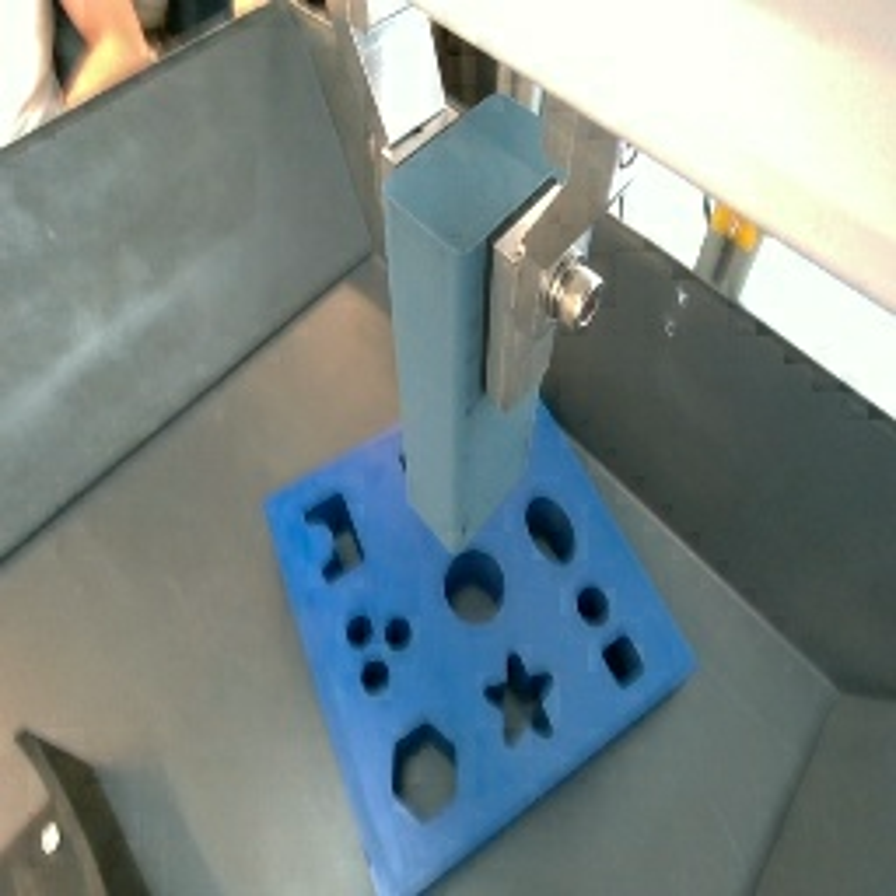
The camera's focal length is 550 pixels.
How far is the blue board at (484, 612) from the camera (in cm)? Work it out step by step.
Real span ≈ 22.3 cm
Opposite edges: (324, 706), (617, 536)
Span in the image = √((617 - 324)² + (706 - 536)²) = 339 px
Depth = focal length × real span / span in the image = 550 × 22.3 / 339 = 36.2 cm
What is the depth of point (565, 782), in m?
0.375
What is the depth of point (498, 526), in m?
0.403
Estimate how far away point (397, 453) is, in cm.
43.2
